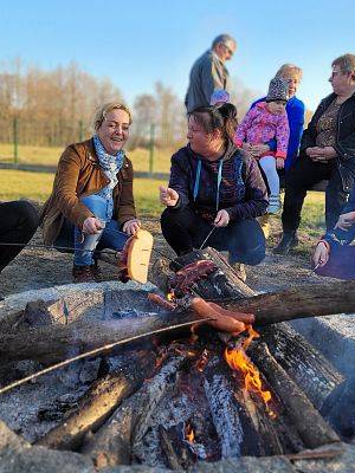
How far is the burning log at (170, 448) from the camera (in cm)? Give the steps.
Endpoints: (160, 425), (180, 470)
Physical span ≈ 18.3 cm
Span in the image = √((180 − 160)² + (470 − 425)²) = 49 px
Focal length ≈ 490 px
Depth = focal length × physical span ÷ span in the image = 490 × 18.3 ÷ 49 = 183.0 cm
